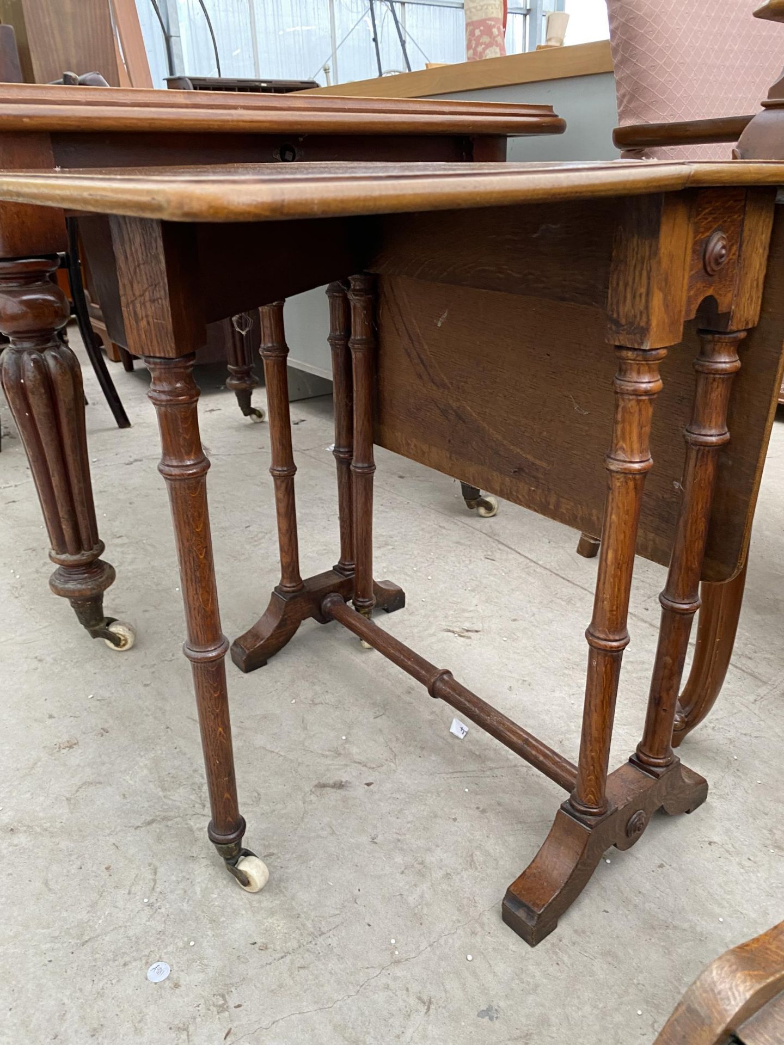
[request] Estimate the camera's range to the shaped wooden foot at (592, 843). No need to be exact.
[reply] 123 cm or so.
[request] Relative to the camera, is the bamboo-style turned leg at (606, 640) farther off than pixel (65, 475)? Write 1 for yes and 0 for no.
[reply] 0
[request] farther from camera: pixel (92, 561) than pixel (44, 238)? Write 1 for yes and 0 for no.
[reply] 1
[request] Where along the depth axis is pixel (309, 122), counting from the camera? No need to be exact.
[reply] I'd say 135 cm.
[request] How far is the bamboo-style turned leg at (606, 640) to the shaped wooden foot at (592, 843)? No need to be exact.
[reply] Looks like 23 cm.
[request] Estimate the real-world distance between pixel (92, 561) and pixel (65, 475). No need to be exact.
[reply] Just about 14 cm.
